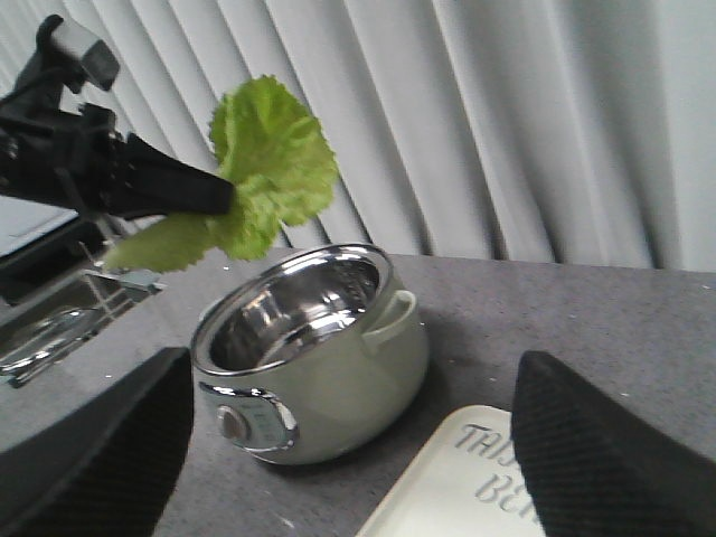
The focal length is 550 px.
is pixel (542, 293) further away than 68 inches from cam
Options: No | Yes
No
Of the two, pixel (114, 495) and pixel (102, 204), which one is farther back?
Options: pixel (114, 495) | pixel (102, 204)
pixel (102, 204)
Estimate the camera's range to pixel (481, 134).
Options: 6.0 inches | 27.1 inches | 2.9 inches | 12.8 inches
27.1 inches
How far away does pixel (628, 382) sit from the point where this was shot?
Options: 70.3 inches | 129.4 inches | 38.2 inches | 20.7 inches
20.7 inches
